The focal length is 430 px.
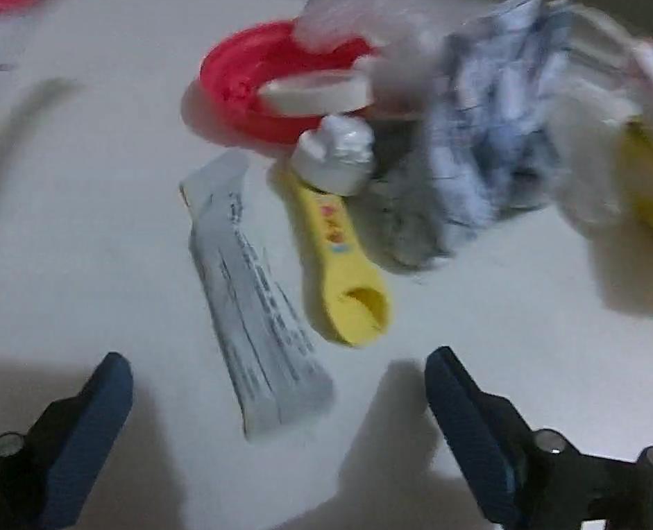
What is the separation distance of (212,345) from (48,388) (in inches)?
2.43

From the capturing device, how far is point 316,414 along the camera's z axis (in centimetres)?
12.5

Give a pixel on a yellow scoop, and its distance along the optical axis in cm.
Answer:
[338,257], 14.7 cm

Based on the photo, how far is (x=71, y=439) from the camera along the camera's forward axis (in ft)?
0.24

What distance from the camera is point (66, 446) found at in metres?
0.07

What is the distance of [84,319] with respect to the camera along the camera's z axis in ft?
0.45

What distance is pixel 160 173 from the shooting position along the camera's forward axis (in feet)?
0.59

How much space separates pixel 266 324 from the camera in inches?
5.47

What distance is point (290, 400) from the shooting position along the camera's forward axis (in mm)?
126

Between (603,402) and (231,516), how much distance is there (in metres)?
0.13

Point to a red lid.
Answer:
[249,69]

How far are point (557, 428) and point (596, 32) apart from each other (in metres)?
0.40

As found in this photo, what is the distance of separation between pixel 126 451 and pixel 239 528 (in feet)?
0.14

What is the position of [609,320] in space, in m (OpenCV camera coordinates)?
(0.117, 0.024, 0.146)

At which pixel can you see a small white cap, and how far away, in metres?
(336, 152), 0.154 metres

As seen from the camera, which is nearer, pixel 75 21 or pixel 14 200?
pixel 14 200

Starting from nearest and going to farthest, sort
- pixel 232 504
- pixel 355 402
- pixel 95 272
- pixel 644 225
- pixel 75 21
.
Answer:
pixel 232 504
pixel 355 402
pixel 95 272
pixel 644 225
pixel 75 21

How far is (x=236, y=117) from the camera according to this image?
0.18 m

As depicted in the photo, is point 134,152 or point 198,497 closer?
point 198,497

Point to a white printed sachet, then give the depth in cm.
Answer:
(256, 306), 14.2 cm

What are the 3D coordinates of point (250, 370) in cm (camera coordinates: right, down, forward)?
(-2.3, 3.4, 13.1)

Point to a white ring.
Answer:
(318, 94)
